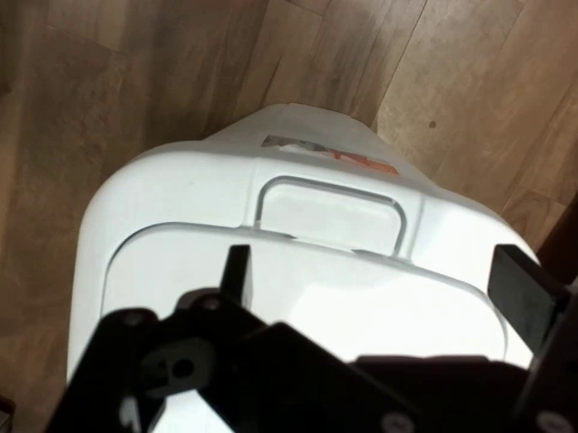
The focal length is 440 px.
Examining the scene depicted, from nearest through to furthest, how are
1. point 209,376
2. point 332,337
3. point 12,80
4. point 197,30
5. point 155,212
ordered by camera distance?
point 209,376, point 155,212, point 332,337, point 197,30, point 12,80

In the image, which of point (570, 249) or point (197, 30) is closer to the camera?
point (197, 30)

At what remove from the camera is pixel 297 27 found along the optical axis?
76.8cm

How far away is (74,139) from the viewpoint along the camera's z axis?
0.863 metres

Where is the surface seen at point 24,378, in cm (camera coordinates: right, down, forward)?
(-64.8, 39.9, 108.8)

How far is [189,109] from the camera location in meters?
0.829

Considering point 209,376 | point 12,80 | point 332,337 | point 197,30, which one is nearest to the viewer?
point 209,376

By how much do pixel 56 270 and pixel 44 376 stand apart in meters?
0.307

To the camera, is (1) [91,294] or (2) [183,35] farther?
(2) [183,35]

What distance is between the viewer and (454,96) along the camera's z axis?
0.791 m

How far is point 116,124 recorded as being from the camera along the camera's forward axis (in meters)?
0.847

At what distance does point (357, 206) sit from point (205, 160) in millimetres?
95

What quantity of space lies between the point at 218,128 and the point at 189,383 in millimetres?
761

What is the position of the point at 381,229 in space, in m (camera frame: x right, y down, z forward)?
(0.056, 0.008, 0.267)

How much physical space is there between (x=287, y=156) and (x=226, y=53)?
1.908 ft

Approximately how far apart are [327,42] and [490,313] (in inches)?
24.40

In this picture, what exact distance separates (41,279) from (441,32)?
95.6 centimetres

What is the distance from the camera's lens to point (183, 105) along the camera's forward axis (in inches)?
32.55

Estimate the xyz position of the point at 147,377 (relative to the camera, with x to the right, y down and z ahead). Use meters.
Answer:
(-0.031, 0.035, 0.097)

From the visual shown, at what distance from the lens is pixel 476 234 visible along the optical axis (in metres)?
0.267

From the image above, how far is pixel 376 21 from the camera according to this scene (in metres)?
0.757

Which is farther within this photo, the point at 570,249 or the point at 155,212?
the point at 570,249

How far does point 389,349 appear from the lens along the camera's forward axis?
11.42 inches
